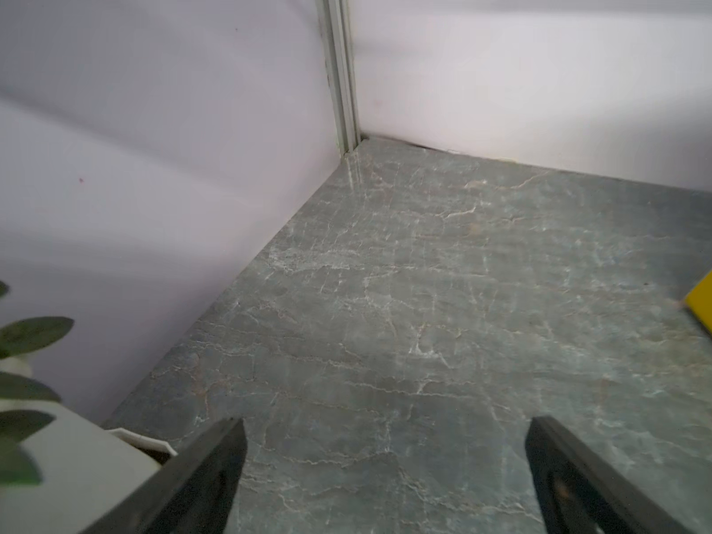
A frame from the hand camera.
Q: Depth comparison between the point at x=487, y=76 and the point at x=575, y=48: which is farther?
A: point at x=487, y=76
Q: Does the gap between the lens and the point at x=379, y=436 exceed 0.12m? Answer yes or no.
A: Yes.
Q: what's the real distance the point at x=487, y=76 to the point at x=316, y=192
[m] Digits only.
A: 0.272
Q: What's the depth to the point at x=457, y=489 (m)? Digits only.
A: 0.188
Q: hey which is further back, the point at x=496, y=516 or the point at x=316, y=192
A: point at x=316, y=192
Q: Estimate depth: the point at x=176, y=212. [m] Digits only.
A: 0.291
